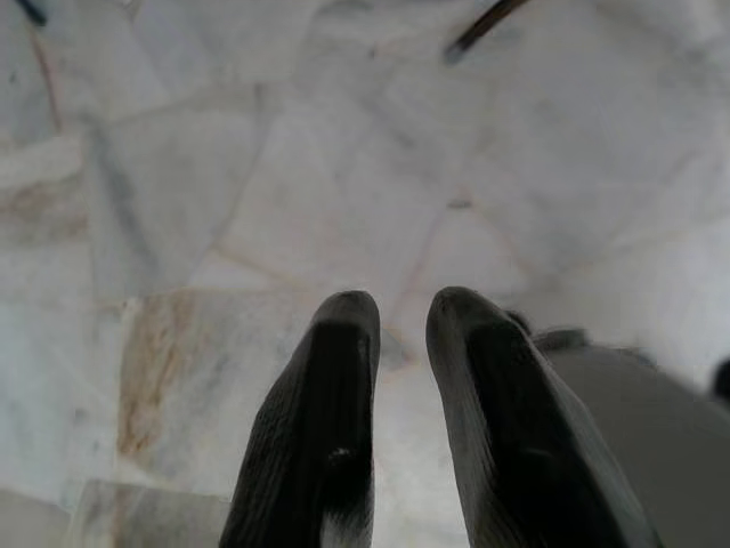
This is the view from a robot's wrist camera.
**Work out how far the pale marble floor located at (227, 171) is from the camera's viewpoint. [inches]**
Approx. 32 in.

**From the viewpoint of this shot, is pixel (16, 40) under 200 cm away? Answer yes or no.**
Yes.

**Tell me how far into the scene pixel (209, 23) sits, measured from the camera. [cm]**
Approx. 85 cm.

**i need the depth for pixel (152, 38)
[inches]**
Approx. 34 in.

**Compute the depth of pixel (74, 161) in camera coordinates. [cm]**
Approx. 87 cm.

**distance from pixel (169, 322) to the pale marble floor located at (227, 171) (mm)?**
Approx. 279 mm.

